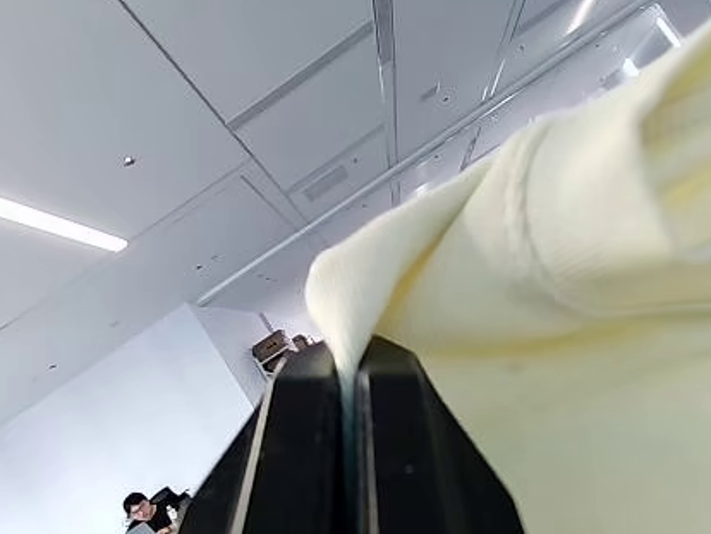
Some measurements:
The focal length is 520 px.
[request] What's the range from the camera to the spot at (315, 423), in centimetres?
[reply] 6.4 cm
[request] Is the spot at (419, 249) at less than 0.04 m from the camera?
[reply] No
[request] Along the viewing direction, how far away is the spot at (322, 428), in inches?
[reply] 2.5 in
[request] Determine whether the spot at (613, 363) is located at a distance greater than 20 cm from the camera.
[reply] No
